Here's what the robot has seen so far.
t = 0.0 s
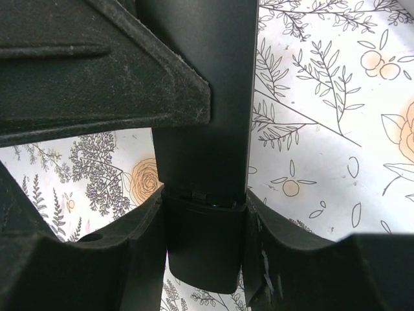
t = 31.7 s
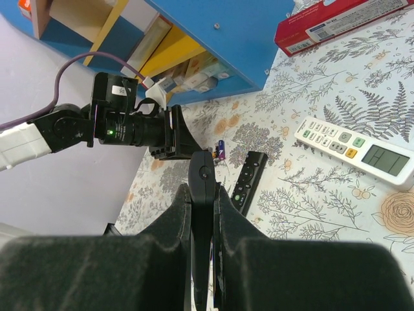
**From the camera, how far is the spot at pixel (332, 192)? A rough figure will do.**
30 centimetres

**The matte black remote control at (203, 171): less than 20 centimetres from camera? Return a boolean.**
true

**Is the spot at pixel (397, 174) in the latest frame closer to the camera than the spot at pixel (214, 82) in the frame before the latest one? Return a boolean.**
false

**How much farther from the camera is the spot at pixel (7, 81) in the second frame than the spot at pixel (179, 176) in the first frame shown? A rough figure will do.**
56 centimetres

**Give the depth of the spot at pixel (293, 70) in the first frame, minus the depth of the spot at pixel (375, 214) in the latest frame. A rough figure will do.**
-11 centimetres

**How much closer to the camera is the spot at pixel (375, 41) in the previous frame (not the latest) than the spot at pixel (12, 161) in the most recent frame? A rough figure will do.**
25 centimetres

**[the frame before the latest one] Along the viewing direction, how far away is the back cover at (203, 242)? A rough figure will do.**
12 centimetres

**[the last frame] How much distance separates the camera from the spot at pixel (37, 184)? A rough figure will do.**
72 centimetres

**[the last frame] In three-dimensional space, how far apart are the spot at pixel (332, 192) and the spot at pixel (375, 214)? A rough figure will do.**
5 centimetres

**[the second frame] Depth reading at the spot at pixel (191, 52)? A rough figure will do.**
45 centimetres

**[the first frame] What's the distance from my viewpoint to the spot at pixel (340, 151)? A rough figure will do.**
13 centimetres

